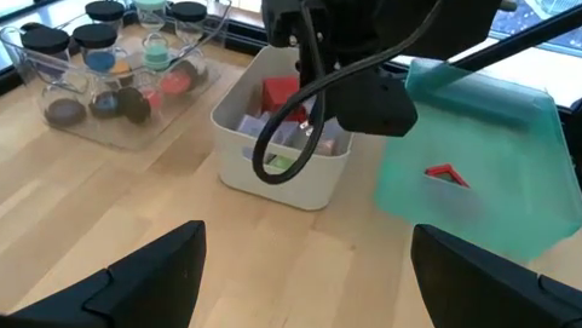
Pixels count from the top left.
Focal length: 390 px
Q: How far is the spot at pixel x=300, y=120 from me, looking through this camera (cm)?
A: 45.5 cm.
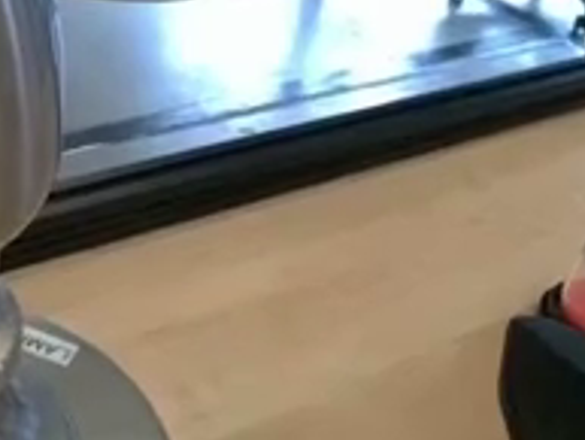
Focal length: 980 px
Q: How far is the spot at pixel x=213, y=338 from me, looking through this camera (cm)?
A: 34.5 cm.
